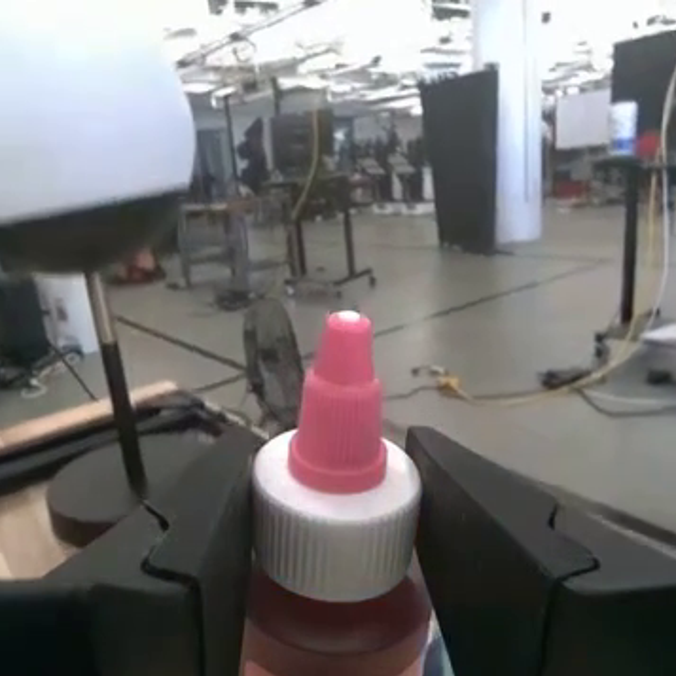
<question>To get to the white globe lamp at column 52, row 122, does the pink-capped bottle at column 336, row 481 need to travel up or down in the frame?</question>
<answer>up</answer>
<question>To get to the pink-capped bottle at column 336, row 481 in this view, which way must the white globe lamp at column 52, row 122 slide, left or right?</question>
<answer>right</answer>
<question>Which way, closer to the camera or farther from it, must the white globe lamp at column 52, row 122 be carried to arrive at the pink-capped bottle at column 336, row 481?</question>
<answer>closer</answer>
